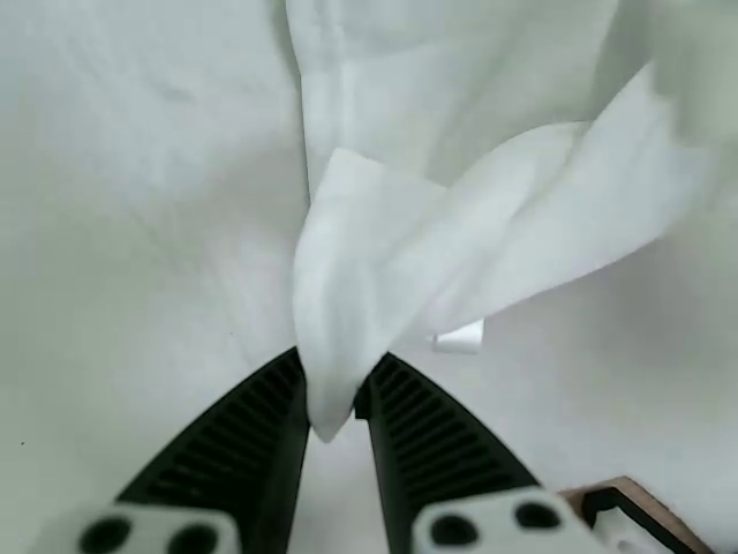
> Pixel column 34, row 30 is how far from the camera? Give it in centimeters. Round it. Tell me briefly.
Measured from the camera, pixel column 34, row 30 is 21 centimeters away.
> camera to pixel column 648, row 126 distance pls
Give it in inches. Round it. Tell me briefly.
The z-distance from the camera to pixel column 648, row 126 is 7 inches.
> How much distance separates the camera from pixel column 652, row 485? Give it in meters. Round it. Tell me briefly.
Pixel column 652, row 485 appears at a camera distance of 0.23 meters.
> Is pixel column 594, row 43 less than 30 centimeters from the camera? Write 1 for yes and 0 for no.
1
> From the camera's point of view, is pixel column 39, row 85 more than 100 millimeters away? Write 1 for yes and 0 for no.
1
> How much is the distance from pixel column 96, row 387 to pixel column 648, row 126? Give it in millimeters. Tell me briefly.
Pixel column 648, row 126 lies at a distance from pixel column 96, row 387 of about 254 millimeters.
